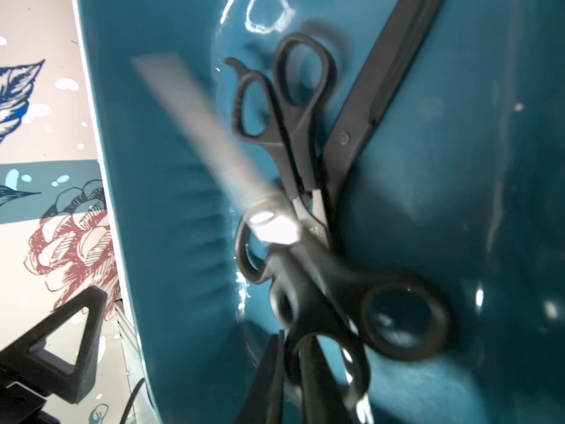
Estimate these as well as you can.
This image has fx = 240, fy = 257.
Which of the spot at pixel (112, 260) and the spot at pixel (536, 342) is at the greater distance from the camera?
=> the spot at pixel (112, 260)
How far do you reckon the spot at pixel (112, 260) is from the spot at pixel (440, 205)? No need to be exact.
=> about 0.55 m
Of the spot at pixel (250, 231) and the spot at pixel (293, 28), which is a longer way from the camera?
=> the spot at pixel (250, 231)
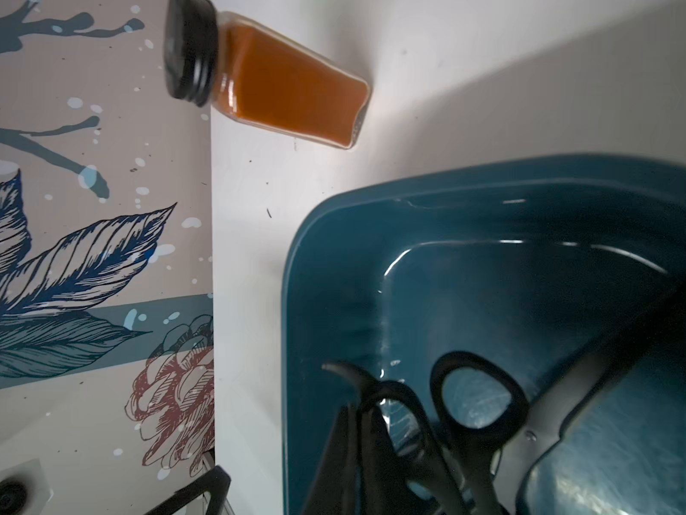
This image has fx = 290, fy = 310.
Which of the spot at pixel (388, 140) and the spot at pixel (76, 83) is at the greater distance from the camera?
=> the spot at pixel (76, 83)
How far do you reckon the spot at pixel (381, 461) is from the spot at pixel (431, 71)? No need to be exact.
=> about 0.16 m
Of the spot at pixel (431, 71) and the spot at pixel (381, 461), which is a longer way from the camera?
=> the spot at pixel (431, 71)
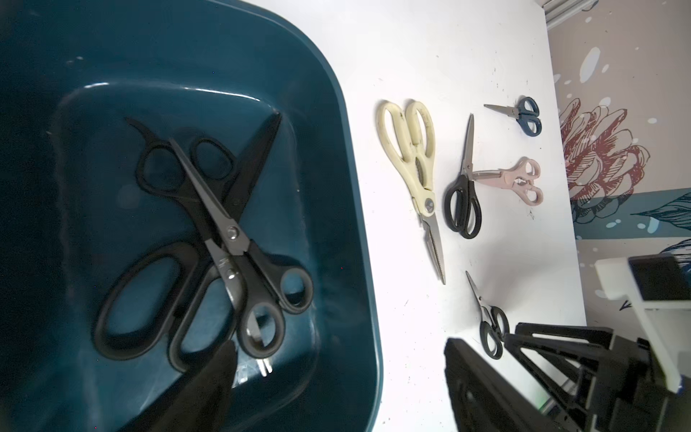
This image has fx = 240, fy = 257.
Which of the spot at pixel (528, 278) and the spot at pixel (280, 98) is at the greater distance from the camera?
=> the spot at pixel (528, 278)
How far do you reckon the spot at pixel (473, 127) is from the spot at pixel (613, 160)? No need to be exact.
=> about 0.43 m
Of the spot at pixel (266, 228) and the spot at pixel (613, 160), which is a longer way from the camera?
=> the spot at pixel (613, 160)
